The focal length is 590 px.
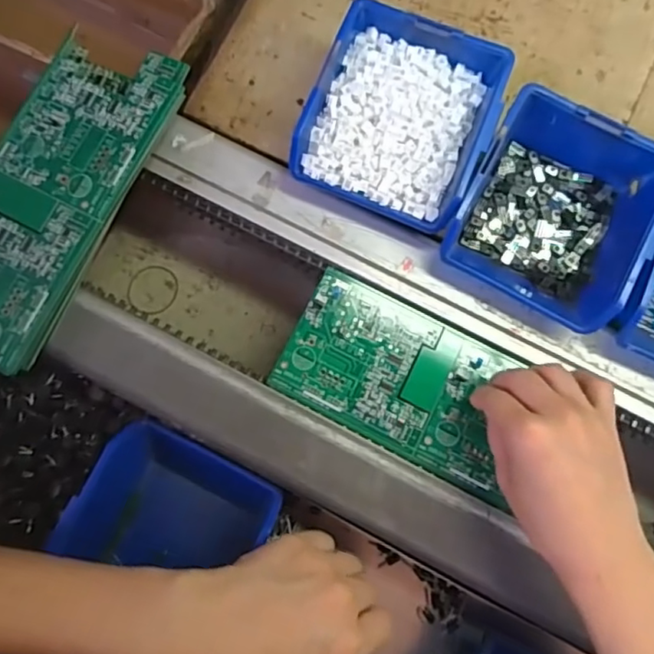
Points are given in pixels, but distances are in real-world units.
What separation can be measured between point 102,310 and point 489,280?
0.882 feet

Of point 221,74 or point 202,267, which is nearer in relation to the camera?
point 221,74

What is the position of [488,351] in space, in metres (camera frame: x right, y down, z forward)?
(0.112, 0.014, 0.414)

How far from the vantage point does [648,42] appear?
0.443 m

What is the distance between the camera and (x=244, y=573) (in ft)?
1.080

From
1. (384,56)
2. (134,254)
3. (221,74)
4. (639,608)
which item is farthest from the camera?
(134,254)

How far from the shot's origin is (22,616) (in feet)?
1.024

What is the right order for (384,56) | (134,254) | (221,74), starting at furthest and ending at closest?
(134,254) > (221,74) > (384,56)

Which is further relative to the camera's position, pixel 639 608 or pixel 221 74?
pixel 221 74

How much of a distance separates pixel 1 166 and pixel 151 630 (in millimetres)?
296

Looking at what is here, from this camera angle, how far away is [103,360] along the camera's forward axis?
1.286 ft

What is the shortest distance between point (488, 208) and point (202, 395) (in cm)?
24.3

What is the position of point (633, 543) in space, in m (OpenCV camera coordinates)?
(0.156, 0.108, 0.314)

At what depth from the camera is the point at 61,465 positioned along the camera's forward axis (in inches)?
16.95

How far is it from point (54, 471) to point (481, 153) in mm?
370

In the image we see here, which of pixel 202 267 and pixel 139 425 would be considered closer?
pixel 139 425

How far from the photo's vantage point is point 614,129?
371 millimetres

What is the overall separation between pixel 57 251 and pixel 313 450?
210 millimetres

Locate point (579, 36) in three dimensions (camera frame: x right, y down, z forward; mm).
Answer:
(199, -232, 444)

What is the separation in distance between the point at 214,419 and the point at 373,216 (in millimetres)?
176

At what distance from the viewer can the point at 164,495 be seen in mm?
450

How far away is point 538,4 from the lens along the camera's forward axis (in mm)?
445

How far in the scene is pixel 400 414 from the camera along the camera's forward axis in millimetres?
409
